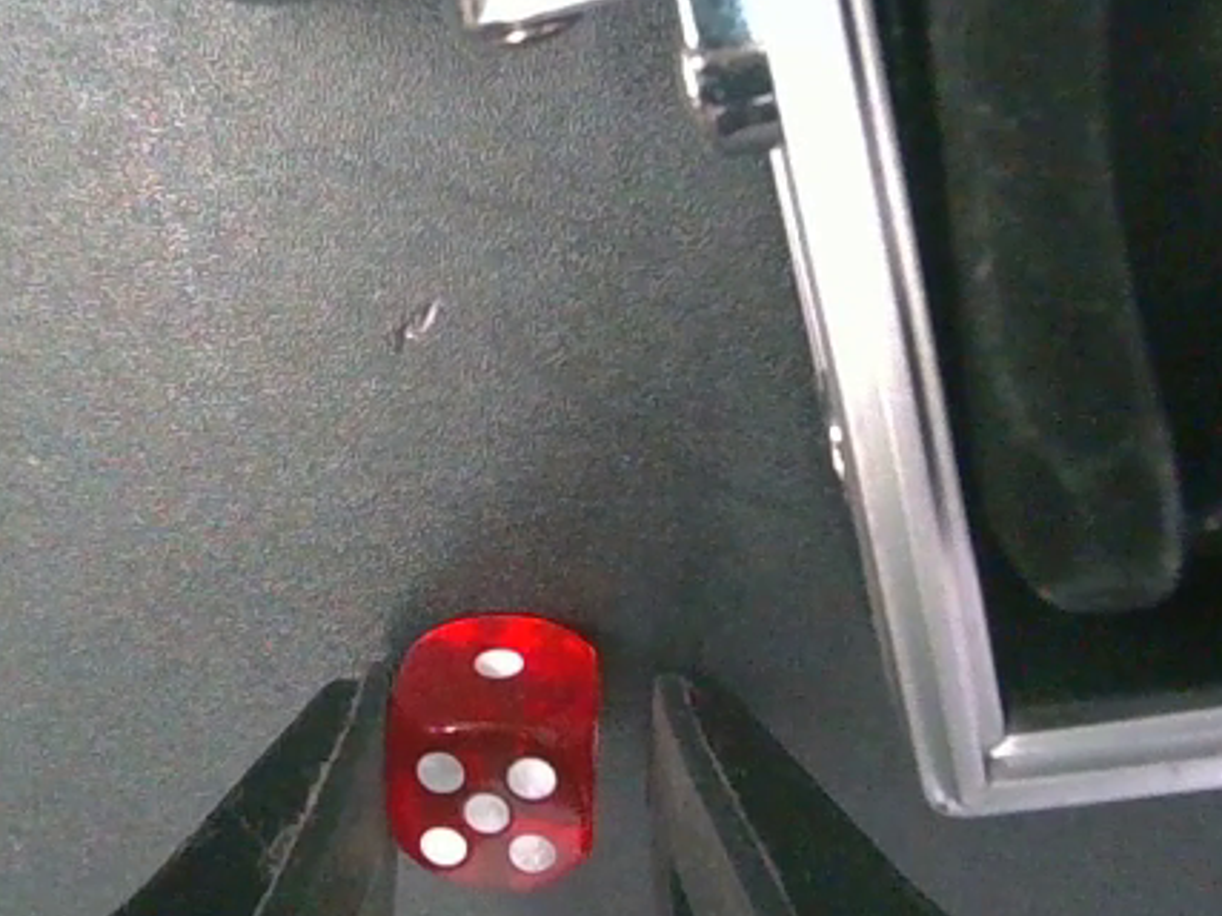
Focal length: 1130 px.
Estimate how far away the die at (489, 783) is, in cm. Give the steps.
True size ≈ 2.2 cm
Edge pixels: (484, 884), (499, 613)
Apparent size = √((499 - 484)² + (884 - 613)²) = 271 px
Depth = focal length · true size / apparent size = 1130 · 2.2 / 271 = 9.2 cm
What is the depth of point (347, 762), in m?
0.076
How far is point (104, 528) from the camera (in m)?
0.100
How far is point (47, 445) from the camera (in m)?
0.098
